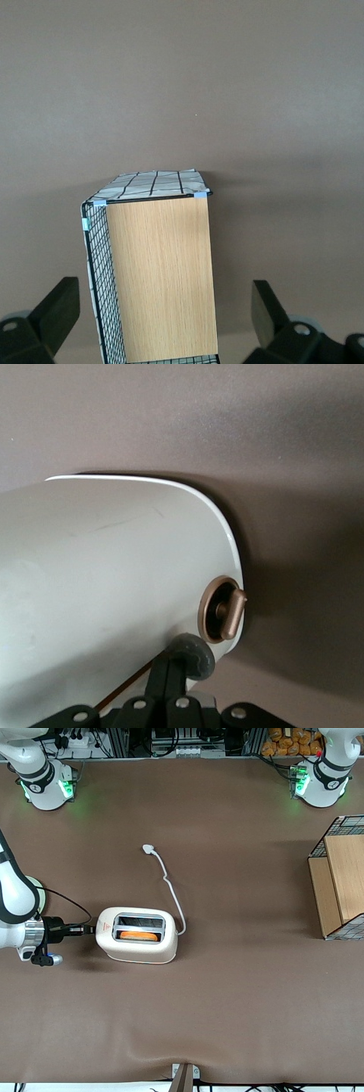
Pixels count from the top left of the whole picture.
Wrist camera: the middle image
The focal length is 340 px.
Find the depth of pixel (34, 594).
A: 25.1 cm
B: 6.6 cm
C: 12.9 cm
C
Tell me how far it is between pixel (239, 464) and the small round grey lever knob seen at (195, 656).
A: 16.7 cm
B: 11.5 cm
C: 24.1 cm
B
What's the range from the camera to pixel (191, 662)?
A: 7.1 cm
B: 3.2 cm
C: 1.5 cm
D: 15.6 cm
D
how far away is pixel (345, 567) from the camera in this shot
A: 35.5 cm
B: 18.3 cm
B
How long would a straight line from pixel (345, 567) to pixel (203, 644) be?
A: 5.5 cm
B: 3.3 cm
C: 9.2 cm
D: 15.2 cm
C
